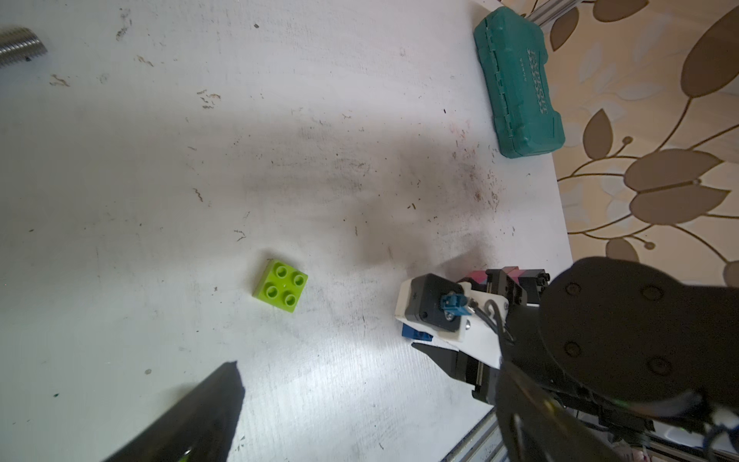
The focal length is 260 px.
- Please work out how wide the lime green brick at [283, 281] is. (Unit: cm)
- 3.3 centimetres
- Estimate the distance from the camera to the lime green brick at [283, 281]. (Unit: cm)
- 20.9 centimetres
